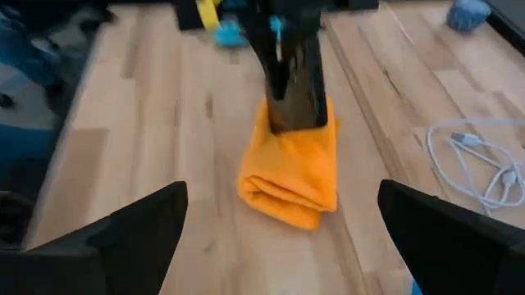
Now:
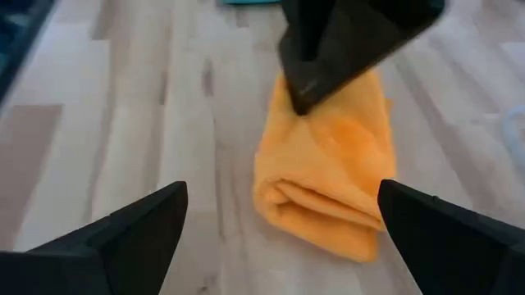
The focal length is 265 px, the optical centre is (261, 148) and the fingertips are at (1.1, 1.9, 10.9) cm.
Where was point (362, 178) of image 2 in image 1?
[312, 174]
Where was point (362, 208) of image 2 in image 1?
[309, 194]
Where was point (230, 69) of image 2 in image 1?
[225, 97]
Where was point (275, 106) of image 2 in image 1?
[257, 127]
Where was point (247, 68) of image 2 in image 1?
[238, 97]
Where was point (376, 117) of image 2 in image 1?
[326, 135]
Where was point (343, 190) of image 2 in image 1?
[297, 182]
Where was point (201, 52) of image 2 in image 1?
[203, 86]
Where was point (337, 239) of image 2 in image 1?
[292, 215]
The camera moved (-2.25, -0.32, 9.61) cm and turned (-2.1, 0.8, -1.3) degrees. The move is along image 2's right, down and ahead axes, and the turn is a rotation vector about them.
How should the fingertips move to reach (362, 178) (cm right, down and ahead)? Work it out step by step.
Match in image 1: (312, 174)
Lens distortion: small
Without the rotation = (312, 174) rotated by (2.1, -0.8, 1.3) degrees = (308, 165)
Shift in x = 308 − 362 = -54 px
Pixels from centre = 308 − 261 = 47 px
Depth = (focal length × move right − pixels from centre × move ahead) / shift = (265 × (-2.25) − 47 × 9.61) / (-54) = (-596.25 − 451.67) / (-54) = -1047.92 / (-54) = 19.4 cm
Right of the camera = (x − centre x) × depth / focal length = (362 − 261) × 19.4 / 265 = 7.4 cm
Down from the camera = (y − centre y) × depth / focal length = (178 − 148) × 19.4 / 265 = 2.2 cm
From the fingertips = (right, down, depth) − fingertips = (7.4, 2.2, 19.4) − (1.1, 1.9, 10.9) = (6.3, 0.3, 8.5) cm
Between the fingers? no
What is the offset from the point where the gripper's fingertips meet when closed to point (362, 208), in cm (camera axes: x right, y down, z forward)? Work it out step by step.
Match in image 1: (309, 194)
Lens distortion: small
Without the rotation = (309, 194) rotated by (2.1, -0.8, 1.3) degrees = (304, 185)
Shift in x = 304 − 362 = -58 px
Pixels from centre = 304 − 261 = 43 px
Depth = (focal length × move right − pixels from centre × move ahead) / shift = (265 × (-2.25) − 43 × 9.61) / (-58) = (-596.25 − 413.23) / (-58) = -1009.48 / (-58) = 17.4 cm
Right of the camera = (x − centre x) × depth / focal length = (362 − 261) × 17.4 / 265 = 6.6 cm
Down from the camera = (y − centre y) × depth / focal length = (208 − 148) × 17.4 / 265 = 3.9 cm
From the fingertips = (right, down, depth) − fingertips = (6.6, 3.9, 17.4) − (1.1, 1.9, 10.9) = (5.5, 2.0, 6.5) cm
Between the fingers? no
